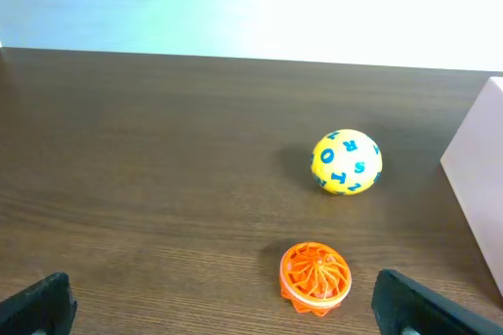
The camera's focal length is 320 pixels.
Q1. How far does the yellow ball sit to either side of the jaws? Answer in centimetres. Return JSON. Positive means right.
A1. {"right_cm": 10.8}

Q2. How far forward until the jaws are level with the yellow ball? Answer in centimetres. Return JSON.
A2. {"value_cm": 19.3}

